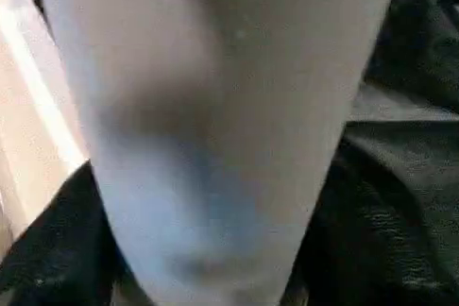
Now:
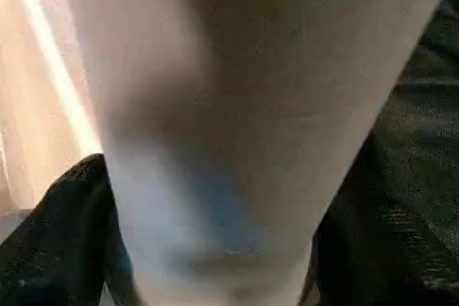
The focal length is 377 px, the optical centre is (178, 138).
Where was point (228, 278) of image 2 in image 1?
moved
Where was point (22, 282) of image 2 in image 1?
on the gripper
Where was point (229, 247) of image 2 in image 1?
moved
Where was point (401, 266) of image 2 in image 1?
on the gripper
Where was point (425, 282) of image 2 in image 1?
on the gripper
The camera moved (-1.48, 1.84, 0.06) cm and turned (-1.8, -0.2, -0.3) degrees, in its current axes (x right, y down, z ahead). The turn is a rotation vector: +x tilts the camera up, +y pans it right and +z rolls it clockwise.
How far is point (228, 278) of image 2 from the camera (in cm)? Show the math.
Same point in image 1: it moved, so can't triangulate
Depth by eye ≈ 6.9 cm
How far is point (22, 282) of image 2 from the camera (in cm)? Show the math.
Same point in image 1: it moves with the camera, so can't triangulate
Depth by eye ≈ 5.9 cm
